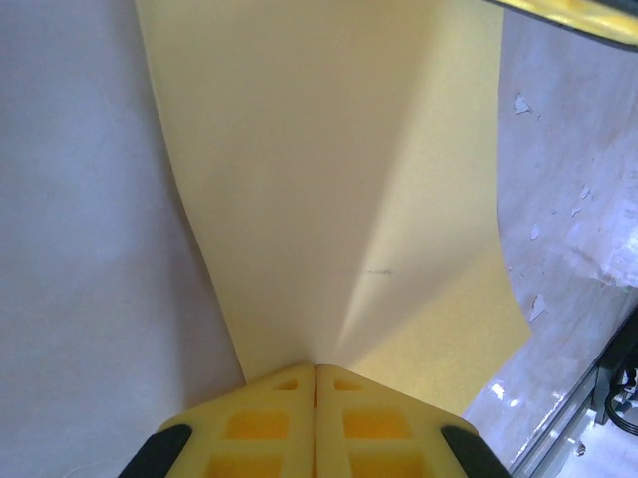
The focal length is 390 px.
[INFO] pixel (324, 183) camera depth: 3 inches
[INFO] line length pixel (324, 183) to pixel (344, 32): 1 inch
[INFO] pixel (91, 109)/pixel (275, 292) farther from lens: pixel (275, 292)
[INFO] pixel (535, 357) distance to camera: 8 inches
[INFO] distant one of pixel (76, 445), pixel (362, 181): pixel (362, 181)
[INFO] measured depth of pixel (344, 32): 3 inches
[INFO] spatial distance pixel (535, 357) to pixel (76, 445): 8 inches
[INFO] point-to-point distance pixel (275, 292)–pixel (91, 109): 2 inches
